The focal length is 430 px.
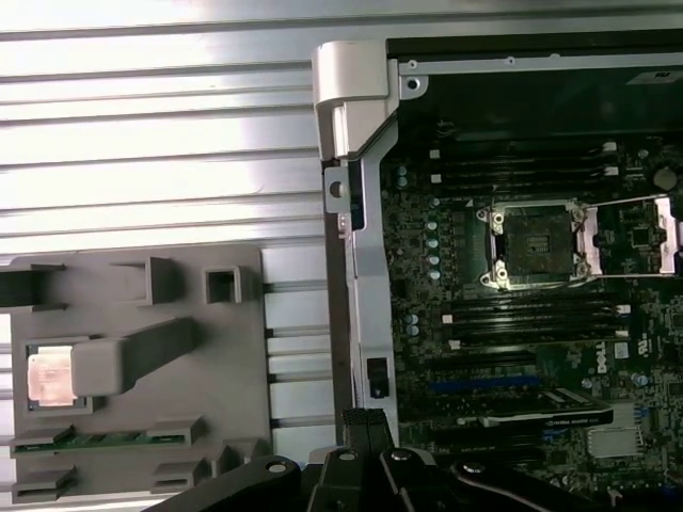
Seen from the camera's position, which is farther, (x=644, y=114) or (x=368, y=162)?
(x=644, y=114)

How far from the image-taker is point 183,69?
1.247ft

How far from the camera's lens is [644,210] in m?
0.36

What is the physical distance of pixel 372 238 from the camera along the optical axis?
22.2 cm

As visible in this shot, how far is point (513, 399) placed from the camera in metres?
0.31

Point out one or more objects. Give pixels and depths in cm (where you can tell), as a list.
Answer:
- motherboard socket (530, 243): 35.8 cm
- case wall (352, 267)
- memory stick (101, 437): 35.1 cm

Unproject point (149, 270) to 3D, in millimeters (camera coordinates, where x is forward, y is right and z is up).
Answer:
(329, -148, -8)

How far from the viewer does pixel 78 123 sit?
377 millimetres

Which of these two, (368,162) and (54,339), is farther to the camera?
(54,339)

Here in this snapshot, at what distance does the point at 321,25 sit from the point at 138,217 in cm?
24.0

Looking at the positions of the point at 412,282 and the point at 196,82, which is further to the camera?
the point at 196,82

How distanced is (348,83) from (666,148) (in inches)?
12.62

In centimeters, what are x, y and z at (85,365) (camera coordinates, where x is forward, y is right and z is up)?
(22.6, -13.7, -5.7)

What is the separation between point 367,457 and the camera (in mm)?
119

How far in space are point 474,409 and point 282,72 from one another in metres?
0.32

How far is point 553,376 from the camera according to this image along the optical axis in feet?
1.17

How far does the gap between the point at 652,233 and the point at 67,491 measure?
0.55 m

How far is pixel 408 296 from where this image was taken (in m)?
0.36
